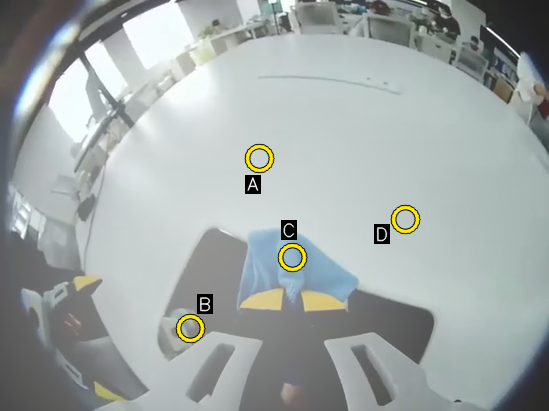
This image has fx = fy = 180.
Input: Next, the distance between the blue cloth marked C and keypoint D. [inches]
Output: 4.4
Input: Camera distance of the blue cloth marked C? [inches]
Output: 4.7
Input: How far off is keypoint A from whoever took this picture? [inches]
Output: 8.0
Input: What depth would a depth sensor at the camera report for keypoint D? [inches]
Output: 5.5
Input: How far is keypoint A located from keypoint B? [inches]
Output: 7.8
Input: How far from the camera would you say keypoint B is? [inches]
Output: 5.0
